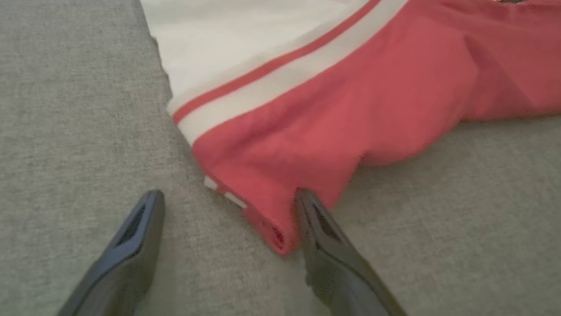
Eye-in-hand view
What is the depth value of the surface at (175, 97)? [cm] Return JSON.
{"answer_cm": 11.1}
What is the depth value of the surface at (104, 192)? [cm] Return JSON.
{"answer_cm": 9.4}
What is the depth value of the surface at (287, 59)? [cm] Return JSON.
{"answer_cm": 12.9}
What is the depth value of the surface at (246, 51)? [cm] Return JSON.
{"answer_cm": 13.9}
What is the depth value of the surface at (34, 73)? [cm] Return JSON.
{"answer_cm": 11.7}
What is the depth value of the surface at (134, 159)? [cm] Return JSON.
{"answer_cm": 10.4}
